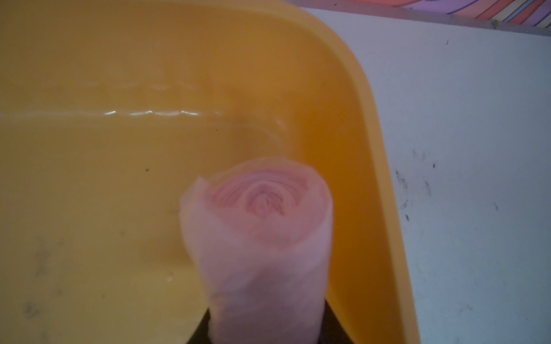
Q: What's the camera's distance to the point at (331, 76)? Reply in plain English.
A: It's roughly 9.8 cm from the lens.
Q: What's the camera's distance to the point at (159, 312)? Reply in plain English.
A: It's roughly 12.2 cm from the lens.
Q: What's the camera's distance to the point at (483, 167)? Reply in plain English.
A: It's roughly 18.5 cm from the lens.
